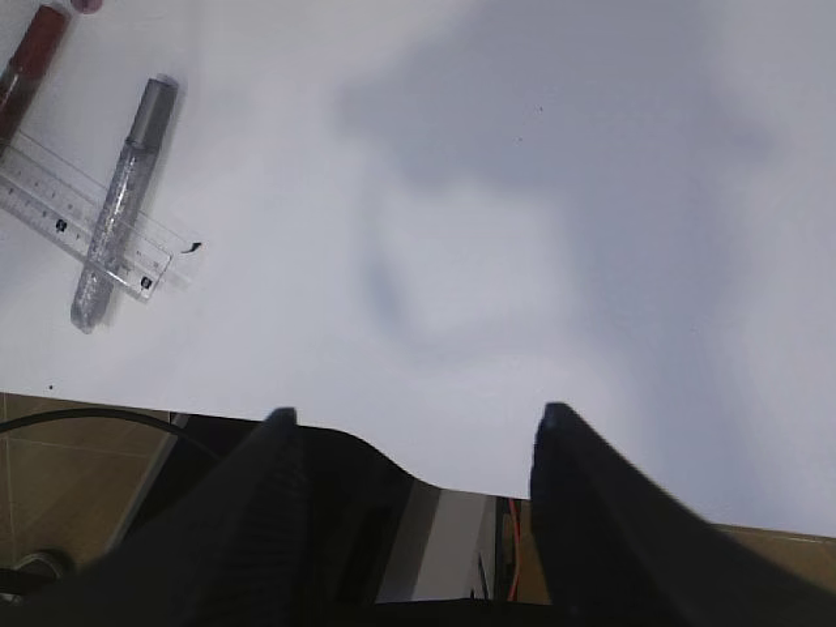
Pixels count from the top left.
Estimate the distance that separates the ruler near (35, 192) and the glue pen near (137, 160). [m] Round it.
0.06 m
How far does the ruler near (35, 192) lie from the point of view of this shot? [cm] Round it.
32 cm
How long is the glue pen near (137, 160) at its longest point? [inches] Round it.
5 in
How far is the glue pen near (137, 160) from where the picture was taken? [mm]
304 mm
